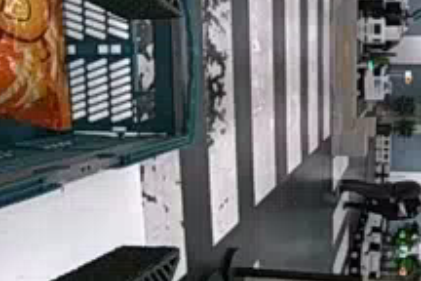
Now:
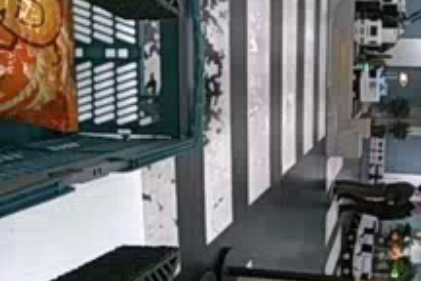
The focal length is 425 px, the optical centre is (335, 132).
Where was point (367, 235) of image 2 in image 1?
[374, 233]
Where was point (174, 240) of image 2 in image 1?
[180, 241]
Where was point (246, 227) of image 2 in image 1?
[253, 227]
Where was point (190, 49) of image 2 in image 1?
[183, 44]
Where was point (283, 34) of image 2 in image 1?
[286, 33]
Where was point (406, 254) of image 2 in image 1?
[414, 252]
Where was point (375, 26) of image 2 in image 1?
[378, 24]
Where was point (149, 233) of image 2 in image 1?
[153, 234]
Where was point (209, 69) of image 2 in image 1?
[212, 69]
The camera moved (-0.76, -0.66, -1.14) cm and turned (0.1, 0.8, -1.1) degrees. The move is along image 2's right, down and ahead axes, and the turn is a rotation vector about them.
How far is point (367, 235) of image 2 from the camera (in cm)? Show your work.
Same point in image 1: (374, 233)
Lens distortion: small
Corrected for the turn = (374, 233) rotated by (-0.1, -0.8, 1.1) degrees = (366, 234)
Disparity in x = 366 - 367 = -1 px, too small to triangulate
Estimated depth: about 957.0 cm
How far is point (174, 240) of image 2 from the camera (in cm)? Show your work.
Same point in image 1: (180, 241)
Lens distortion: small
Corrected for the turn = (180, 241) rotated by (-0.1, -0.8, 1.1) degrees = (171, 239)
Disparity in x = 171 - 174 = -3 px, too small to triangulate
Estimated depth: about 218.6 cm
